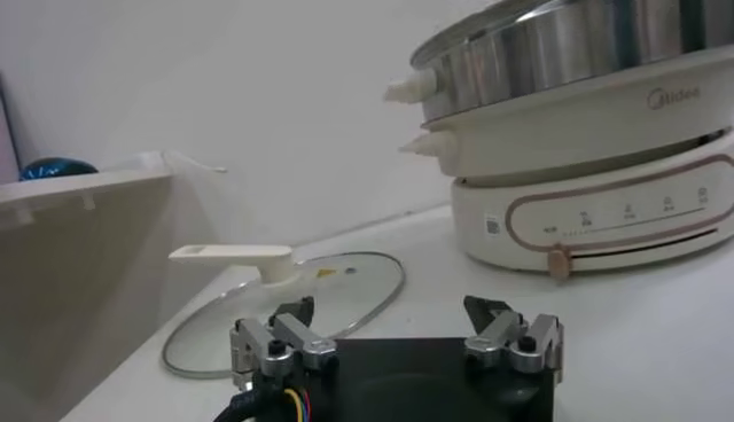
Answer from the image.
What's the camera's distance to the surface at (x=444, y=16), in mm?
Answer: 688 millimeters.
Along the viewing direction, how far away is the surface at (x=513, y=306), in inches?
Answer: 12.3 inches.
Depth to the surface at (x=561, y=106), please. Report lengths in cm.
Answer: 28.3 centimeters.
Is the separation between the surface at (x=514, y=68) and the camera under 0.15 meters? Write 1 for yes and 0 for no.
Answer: 0
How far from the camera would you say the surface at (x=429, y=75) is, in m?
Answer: 0.362 meters.
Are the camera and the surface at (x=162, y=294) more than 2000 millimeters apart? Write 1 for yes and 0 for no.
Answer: 0
